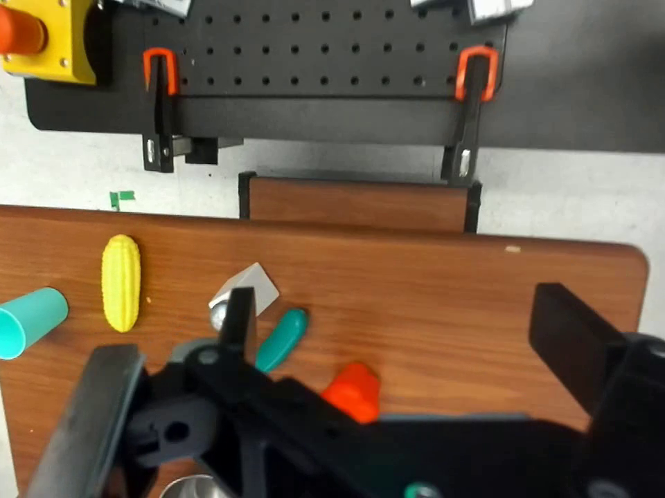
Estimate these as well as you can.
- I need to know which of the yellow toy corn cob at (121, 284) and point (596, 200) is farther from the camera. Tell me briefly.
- It would be point (596, 200).
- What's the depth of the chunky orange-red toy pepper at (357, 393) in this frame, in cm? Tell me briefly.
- I'd estimate 39.3 centimeters.
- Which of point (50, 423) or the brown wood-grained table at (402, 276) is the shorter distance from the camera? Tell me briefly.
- The brown wood-grained table at (402, 276).
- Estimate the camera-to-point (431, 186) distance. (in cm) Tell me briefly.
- Estimated at 107.5 centimeters.
